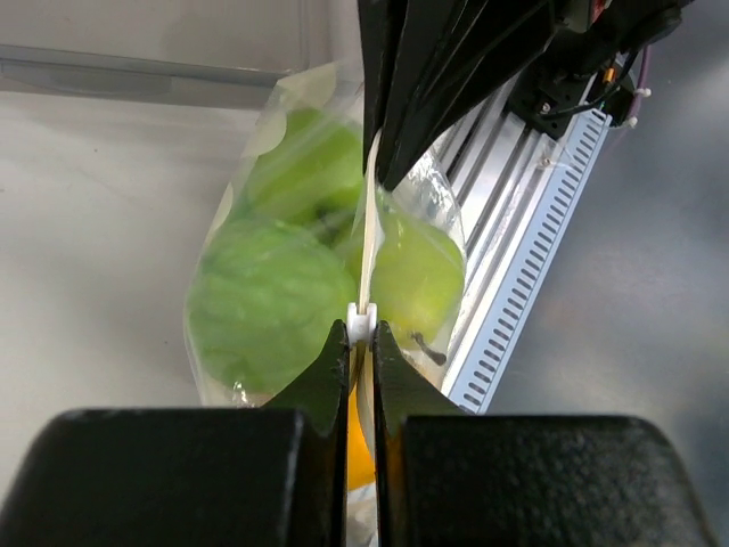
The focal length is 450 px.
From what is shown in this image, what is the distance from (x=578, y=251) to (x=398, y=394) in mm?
424

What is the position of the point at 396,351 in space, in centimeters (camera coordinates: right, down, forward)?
(0.8, 2.0, 11.9)

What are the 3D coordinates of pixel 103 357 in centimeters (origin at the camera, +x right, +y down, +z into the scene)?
(-19.2, 5.8, 32.0)

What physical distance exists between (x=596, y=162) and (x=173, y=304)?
1.455 feet

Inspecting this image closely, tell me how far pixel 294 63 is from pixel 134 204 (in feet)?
0.612

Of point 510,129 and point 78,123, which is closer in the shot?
point 78,123

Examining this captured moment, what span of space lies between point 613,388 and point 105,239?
1.561 feet

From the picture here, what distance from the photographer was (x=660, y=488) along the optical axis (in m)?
0.031

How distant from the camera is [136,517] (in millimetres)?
30

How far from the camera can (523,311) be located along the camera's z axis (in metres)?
0.425

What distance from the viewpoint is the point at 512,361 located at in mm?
413

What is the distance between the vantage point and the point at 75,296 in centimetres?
32.1

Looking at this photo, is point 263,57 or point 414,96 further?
point 263,57

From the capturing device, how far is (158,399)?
326 mm

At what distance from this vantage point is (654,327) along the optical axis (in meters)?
0.466

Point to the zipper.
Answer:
(367, 251)

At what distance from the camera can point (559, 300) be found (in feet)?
1.437

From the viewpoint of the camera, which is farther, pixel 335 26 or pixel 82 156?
pixel 335 26
